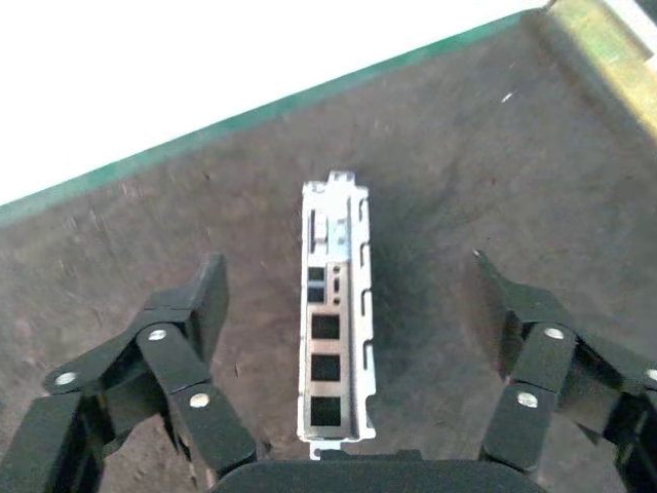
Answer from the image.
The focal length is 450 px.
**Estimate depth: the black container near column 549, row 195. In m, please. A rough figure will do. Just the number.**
0.28

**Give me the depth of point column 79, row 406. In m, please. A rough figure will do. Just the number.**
0.09

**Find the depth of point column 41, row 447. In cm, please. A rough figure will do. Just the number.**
8

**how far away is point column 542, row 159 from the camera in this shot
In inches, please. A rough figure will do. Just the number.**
11

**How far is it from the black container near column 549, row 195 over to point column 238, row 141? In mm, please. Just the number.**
195

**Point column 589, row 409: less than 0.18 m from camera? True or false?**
True.

